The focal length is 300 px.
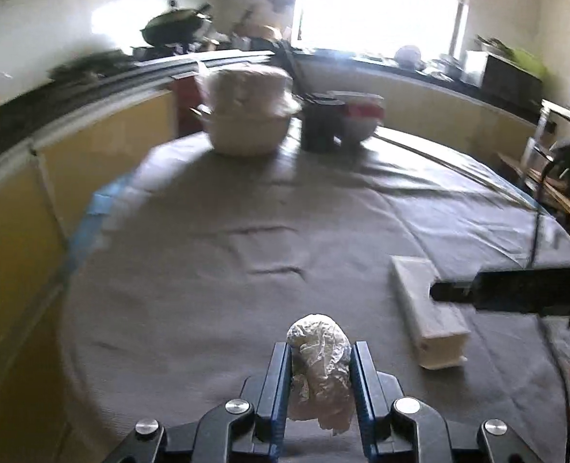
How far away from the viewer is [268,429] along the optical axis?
0.068 metres

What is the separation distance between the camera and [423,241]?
33.4 centimetres

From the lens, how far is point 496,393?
0.559ft

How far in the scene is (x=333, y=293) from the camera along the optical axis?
26.0 cm

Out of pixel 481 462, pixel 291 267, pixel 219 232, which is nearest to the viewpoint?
pixel 481 462

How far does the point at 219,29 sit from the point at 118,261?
2.067 m

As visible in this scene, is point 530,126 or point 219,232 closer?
point 219,232

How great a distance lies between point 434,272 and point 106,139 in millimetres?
594

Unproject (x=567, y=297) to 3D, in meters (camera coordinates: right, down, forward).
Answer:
(0.130, 0.025, 0.087)

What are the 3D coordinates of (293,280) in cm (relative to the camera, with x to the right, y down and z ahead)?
(0.8, 4.5, 27.2)

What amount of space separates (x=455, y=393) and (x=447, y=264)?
0.165m

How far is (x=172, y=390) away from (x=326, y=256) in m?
0.196

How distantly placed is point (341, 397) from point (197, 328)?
0.155 meters

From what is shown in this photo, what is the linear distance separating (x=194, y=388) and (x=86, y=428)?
95 millimetres

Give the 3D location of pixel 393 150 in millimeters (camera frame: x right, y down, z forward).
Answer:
(233, -184, 604)

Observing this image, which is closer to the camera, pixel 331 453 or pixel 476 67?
pixel 331 453

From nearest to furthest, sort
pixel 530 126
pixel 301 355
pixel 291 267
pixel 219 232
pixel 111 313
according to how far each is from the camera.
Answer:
pixel 301 355 < pixel 111 313 < pixel 291 267 < pixel 219 232 < pixel 530 126

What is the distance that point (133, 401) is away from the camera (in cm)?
16.5

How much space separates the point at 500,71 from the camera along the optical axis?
4.081 feet

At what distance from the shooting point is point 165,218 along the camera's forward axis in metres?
0.347

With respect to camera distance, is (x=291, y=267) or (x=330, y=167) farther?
(x=330, y=167)

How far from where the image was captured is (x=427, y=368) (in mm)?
196

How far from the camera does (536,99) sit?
4.078 ft
